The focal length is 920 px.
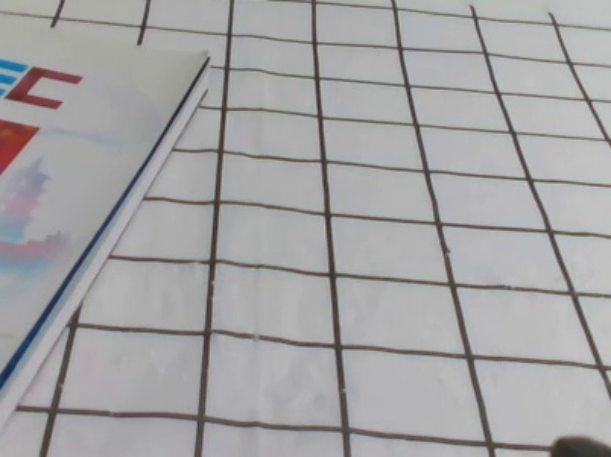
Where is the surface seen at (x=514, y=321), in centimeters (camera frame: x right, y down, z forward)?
(7.8, 3.5, 34.9)

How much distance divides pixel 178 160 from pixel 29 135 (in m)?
0.06

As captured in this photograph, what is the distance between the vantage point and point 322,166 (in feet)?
1.35

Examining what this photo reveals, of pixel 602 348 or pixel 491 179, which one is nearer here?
pixel 602 348

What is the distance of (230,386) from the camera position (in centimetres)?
30.3

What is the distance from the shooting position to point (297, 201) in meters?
0.39

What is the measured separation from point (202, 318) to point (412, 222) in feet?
0.36

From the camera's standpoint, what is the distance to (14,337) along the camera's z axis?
11.44 inches

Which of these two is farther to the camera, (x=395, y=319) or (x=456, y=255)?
(x=456, y=255)

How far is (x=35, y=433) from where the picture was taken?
27.7 centimetres

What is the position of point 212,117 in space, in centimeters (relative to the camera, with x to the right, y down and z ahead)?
(-4.4, -5.2, 43.2)

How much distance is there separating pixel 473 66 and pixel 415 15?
0.06 metres

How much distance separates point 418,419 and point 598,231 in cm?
14.4

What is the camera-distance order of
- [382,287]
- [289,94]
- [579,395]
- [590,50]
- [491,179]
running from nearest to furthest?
[579,395] → [382,287] → [491,179] → [289,94] → [590,50]

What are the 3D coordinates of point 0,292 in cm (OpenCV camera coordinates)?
(-10.3, 2.2, 30.7)

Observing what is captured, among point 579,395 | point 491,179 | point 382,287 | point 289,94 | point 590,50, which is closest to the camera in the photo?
point 579,395

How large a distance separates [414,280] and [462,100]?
148mm

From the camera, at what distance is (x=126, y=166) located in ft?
1.23

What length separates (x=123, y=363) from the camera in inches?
11.99

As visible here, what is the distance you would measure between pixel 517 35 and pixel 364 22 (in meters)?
0.09

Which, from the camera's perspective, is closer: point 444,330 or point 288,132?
point 444,330

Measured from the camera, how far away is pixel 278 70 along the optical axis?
476mm

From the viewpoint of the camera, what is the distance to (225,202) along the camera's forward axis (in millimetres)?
382
